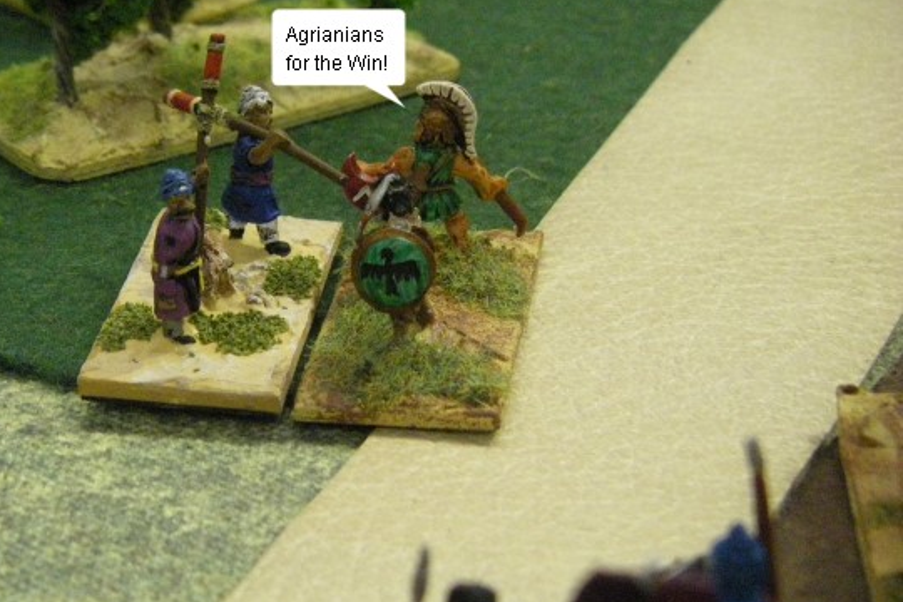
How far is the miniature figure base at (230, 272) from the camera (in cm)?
27.6
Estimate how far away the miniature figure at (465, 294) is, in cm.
27.4
